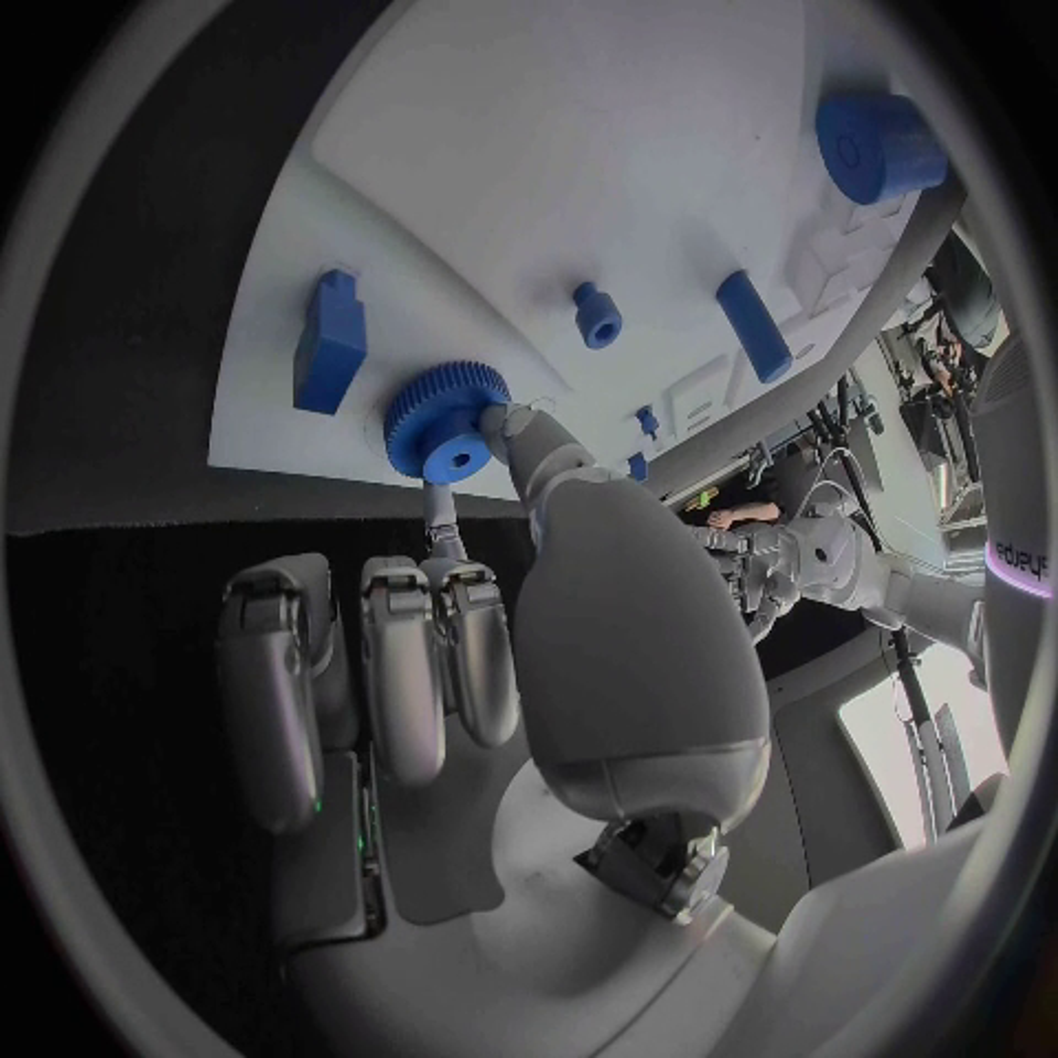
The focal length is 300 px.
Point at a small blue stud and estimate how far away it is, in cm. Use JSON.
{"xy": [598, 316], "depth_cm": 7.5}
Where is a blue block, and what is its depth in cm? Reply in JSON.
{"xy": [331, 342], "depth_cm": 5.2}
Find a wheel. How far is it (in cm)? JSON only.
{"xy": [448, 417], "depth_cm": 11.9}
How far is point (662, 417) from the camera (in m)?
0.24
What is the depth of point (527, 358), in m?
0.12
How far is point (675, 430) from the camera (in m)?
0.27
